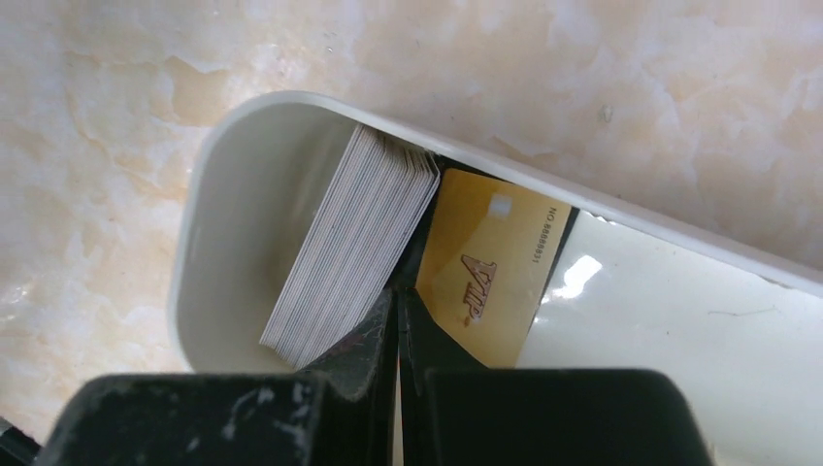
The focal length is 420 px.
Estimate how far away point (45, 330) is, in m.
0.23
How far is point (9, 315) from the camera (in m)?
0.23
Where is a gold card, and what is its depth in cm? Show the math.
Location: (498, 223)
Edge pixels: (424, 250), (543, 288)
Apparent size = sqrt((543 - 424)^2 + (288 - 250)^2) = 125 px
Actual size ≈ 5.5 cm
Depth = focal length * actual size / apparent size = 420 * 5.5 / 125 = 18.5 cm
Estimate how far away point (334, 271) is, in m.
0.14
